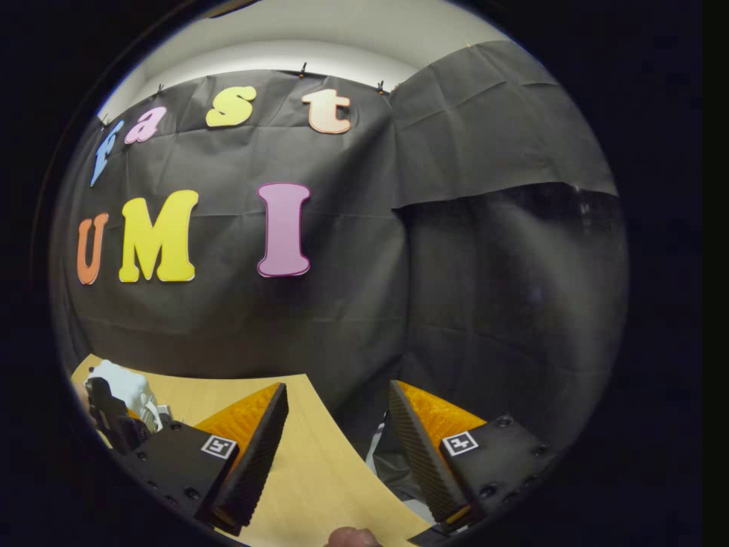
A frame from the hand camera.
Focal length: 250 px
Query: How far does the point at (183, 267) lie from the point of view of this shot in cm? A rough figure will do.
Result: 63
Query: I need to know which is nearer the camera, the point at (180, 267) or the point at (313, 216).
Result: point at (180, 267)
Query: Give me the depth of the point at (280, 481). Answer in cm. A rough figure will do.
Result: 30
